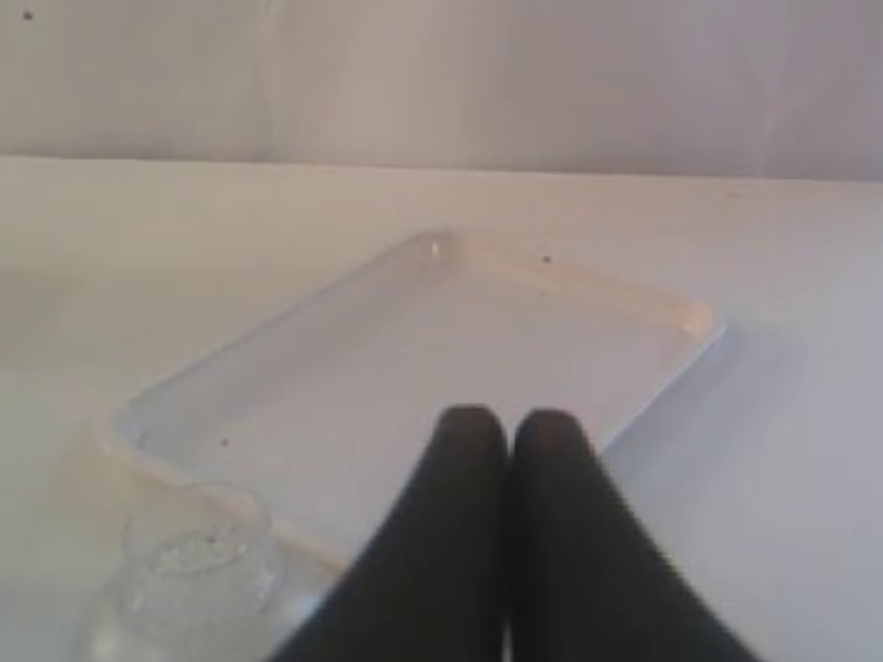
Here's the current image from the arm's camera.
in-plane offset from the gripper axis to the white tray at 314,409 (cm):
7 left / 19 down
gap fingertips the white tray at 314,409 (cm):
40
